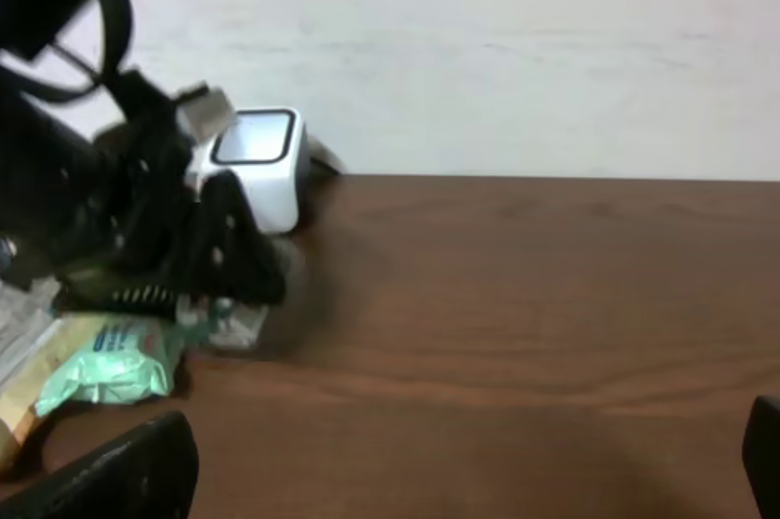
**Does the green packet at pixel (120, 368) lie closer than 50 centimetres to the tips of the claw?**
Yes.

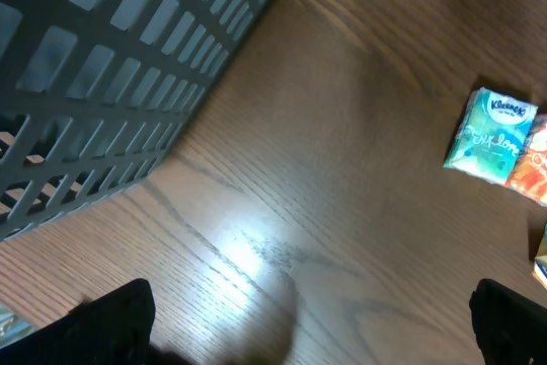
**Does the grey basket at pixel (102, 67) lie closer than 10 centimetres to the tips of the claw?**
No.

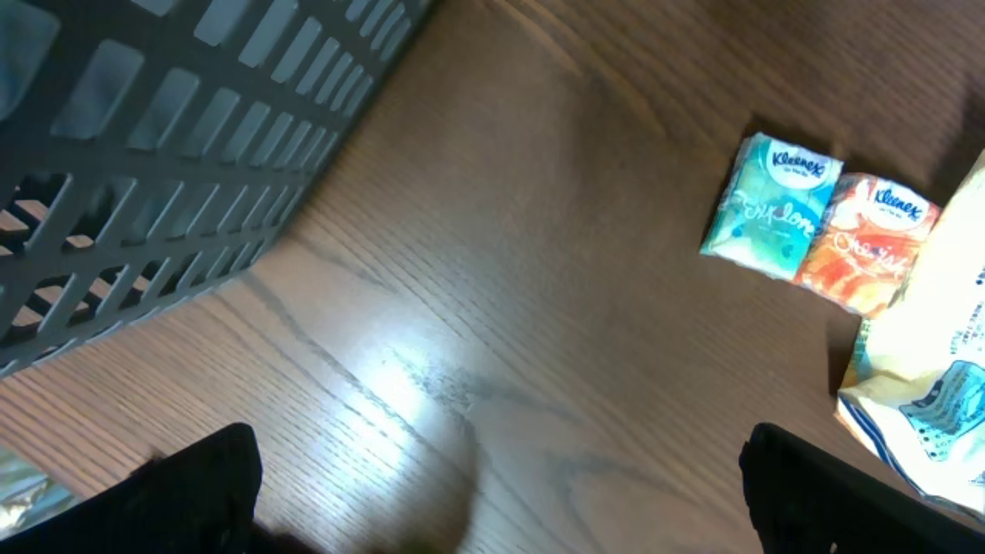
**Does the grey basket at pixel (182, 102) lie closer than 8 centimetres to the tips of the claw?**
No.

